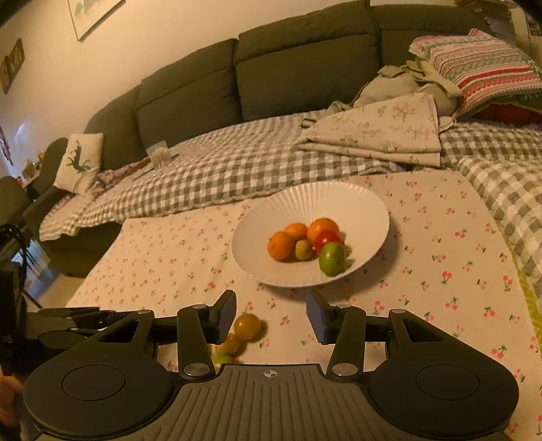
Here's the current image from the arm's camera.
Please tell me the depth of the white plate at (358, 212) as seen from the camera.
The white plate at (358, 212) appears at a camera distance of 34.3cm.

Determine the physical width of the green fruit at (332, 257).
For the green fruit at (332, 257), the width is 2.7cm.

